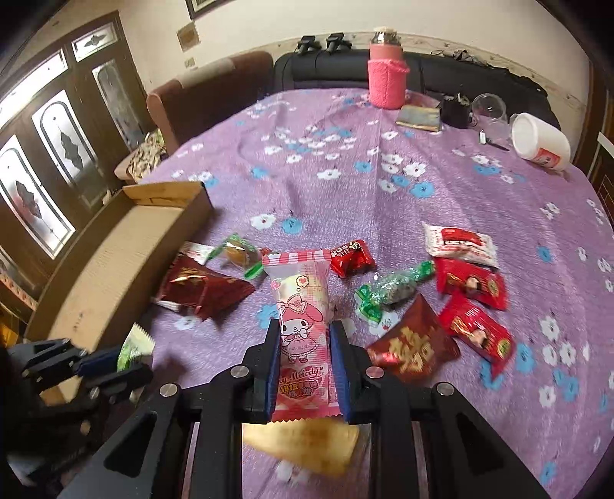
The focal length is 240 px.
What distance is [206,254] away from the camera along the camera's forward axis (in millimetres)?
213

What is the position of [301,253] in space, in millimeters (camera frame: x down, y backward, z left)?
(-7, -137, 1)

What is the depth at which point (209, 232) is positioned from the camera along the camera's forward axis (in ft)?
0.78

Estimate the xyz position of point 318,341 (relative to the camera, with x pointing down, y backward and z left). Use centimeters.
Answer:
(3.8, -11.4, -0.8)

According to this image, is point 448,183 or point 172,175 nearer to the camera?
point 448,183

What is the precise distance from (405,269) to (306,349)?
10.6 centimetres

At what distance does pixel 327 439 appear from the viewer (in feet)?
0.35

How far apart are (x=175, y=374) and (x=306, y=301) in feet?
0.41

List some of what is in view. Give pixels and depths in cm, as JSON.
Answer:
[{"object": "green-twist candy", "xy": [391, 289], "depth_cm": 15.3}]

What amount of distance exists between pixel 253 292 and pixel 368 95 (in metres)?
0.52

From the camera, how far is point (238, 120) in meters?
0.45

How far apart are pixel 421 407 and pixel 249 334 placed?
130 millimetres

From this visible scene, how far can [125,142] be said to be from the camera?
2.11m

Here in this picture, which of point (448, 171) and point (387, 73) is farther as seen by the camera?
point (387, 73)

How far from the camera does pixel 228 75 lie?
1.10 m

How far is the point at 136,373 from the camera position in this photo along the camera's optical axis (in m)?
0.12

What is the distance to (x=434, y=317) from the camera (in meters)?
0.13

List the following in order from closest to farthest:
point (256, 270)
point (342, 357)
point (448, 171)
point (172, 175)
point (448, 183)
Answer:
point (342, 357) → point (256, 270) → point (448, 183) → point (448, 171) → point (172, 175)
